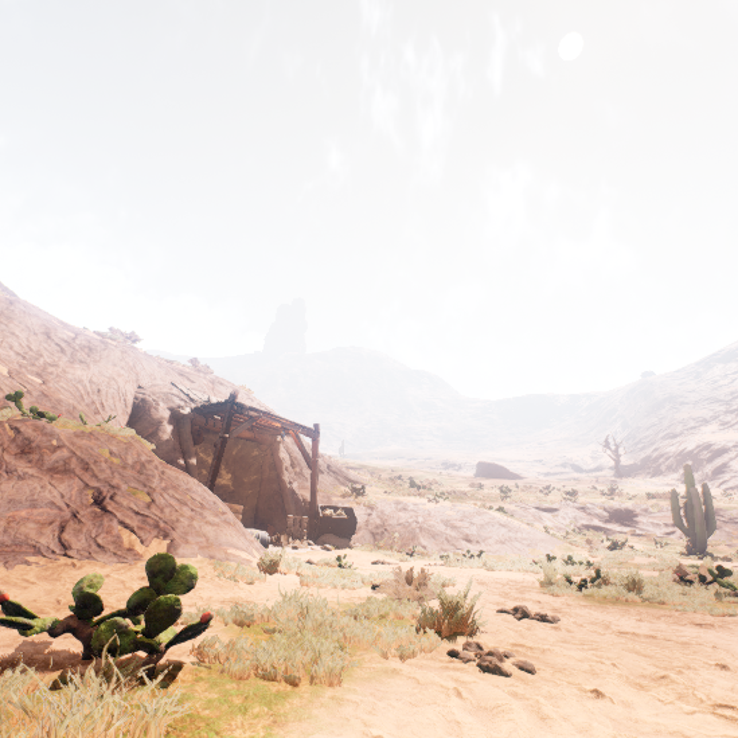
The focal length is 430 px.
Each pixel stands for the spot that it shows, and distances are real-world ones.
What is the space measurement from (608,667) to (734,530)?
1154 inches

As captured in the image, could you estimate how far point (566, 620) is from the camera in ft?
15.0

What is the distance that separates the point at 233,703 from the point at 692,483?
24317 mm

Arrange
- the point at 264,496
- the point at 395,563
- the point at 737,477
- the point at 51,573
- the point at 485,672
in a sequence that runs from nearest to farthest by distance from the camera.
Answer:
the point at 485,672 → the point at 51,573 → the point at 395,563 → the point at 264,496 → the point at 737,477

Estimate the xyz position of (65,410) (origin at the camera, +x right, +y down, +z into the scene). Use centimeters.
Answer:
(-811, 114, 1181)

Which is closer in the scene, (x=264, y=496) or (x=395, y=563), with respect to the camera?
(x=395, y=563)

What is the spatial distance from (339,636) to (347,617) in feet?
3.78

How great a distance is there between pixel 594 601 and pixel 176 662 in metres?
5.81

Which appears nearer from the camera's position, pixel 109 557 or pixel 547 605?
pixel 547 605

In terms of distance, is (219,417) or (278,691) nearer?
(278,691)

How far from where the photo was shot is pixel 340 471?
24046 mm

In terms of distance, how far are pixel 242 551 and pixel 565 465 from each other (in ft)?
237

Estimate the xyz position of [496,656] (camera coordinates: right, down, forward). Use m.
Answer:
(0.87, 1.96, 2.89)

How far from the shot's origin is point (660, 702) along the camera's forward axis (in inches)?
89.4

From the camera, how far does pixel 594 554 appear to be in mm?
15502

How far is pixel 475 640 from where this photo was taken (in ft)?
11.5

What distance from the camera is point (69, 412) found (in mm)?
11898

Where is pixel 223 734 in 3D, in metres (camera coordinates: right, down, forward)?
(-0.59, 1.49, 1.77)

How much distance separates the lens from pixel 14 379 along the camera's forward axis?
1178cm

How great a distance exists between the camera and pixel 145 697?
2.12 m

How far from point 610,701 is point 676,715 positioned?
30cm

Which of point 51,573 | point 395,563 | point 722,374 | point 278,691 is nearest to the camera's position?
point 278,691

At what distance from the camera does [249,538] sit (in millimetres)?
8960
